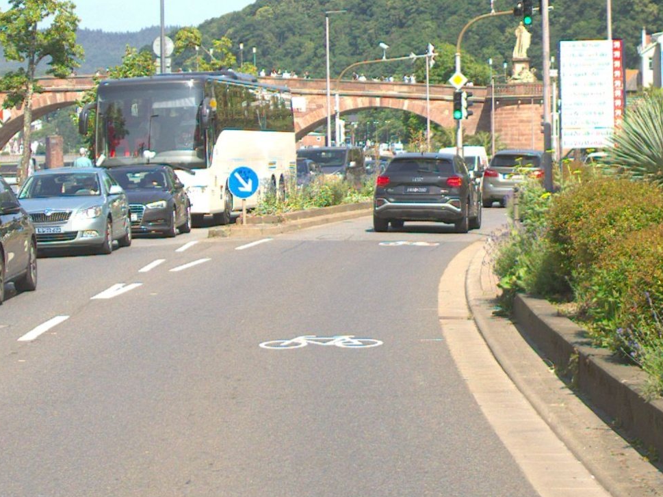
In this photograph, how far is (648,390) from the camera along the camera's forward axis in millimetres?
12015

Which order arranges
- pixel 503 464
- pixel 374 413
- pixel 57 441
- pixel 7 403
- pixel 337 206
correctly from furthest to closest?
1. pixel 337 206
2. pixel 7 403
3. pixel 374 413
4. pixel 57 441
5. pixel 503 464

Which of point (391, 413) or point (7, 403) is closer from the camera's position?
point (391, 413)

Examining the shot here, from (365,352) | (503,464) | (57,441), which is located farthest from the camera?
(365,352)

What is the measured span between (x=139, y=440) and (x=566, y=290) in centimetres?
748

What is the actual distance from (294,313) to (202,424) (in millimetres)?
9868

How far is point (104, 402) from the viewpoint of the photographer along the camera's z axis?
1510 cm

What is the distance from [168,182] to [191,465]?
35191 millimetres

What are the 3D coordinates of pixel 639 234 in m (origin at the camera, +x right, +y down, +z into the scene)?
(2.17, -0.10, 16.57)

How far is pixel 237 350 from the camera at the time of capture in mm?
19032

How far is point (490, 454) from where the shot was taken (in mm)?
11889

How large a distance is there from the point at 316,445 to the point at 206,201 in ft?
126

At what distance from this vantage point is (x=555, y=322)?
699 inches

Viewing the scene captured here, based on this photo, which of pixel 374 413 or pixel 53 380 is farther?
pixel 53 380

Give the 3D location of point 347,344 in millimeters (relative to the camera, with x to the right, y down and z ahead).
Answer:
(136, 774, 19156)

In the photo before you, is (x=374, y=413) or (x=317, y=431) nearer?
(x=317, y=431)

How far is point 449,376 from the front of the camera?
53.6 ft

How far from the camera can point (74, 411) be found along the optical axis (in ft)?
47.8

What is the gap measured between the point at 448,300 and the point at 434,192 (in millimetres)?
18258

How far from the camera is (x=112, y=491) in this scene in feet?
35.8

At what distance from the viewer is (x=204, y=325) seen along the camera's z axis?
22273 millimetres

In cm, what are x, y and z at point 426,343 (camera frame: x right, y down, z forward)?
(77, 77, 1901)

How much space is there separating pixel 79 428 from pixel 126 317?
32.8 feet
